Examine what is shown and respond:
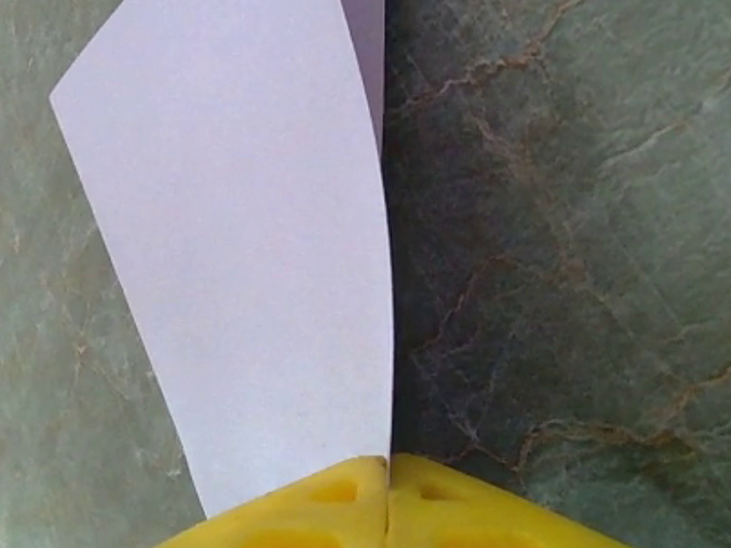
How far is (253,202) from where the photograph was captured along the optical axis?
140 millimetres

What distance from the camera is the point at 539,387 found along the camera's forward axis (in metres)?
0.106

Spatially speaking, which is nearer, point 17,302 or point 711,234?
point 711,234

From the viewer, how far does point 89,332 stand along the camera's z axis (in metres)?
0.257

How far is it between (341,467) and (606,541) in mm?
32

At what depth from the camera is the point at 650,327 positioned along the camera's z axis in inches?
3.54

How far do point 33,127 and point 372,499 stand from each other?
231mm

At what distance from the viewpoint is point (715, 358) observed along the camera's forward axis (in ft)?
0.277

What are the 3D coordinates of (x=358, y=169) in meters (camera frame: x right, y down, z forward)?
(-0.001, -0.017, 0.116)

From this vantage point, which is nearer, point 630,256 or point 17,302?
point 630,256

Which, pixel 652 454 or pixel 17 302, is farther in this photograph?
pixel 17 302

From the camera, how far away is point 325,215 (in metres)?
0.125

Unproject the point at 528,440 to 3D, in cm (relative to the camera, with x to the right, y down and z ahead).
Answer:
(2.5, 2.5, 11.0)

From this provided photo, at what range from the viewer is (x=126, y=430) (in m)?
0.249

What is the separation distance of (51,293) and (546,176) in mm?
238

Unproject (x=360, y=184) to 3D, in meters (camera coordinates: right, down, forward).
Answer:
(-0.001, -0.015, 0.117)

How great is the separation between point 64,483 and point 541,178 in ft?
0.972

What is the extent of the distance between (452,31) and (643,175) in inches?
1.44

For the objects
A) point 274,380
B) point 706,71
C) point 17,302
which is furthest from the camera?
point 17,302

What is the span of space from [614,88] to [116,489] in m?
0.243

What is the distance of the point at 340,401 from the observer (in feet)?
0.447

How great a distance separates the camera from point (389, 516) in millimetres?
75

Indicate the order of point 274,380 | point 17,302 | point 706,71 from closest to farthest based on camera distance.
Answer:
point 706,71 → point 274,380 → point 17,302
